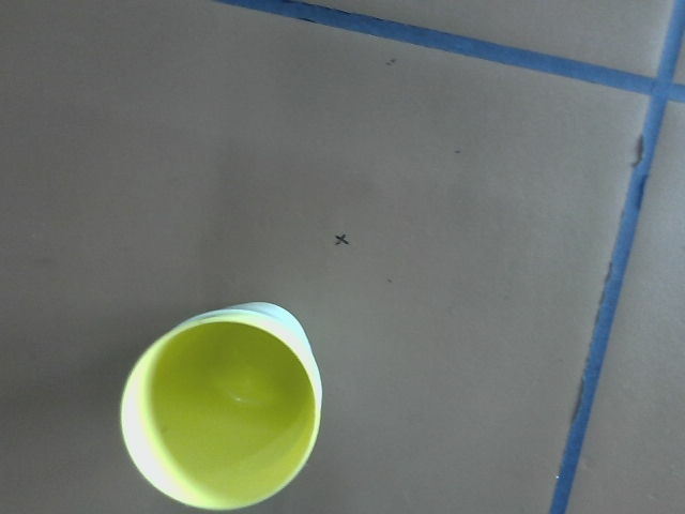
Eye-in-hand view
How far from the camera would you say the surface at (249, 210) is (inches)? About 11.3 in.
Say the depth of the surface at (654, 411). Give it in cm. About 30.1 cm.
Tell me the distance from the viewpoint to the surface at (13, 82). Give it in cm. Close to 28.0 cm.
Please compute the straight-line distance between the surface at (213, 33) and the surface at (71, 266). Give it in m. 0.157 m or so.
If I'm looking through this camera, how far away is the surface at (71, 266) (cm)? 28.7 cm or so.
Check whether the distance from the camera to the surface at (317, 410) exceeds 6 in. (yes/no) yes
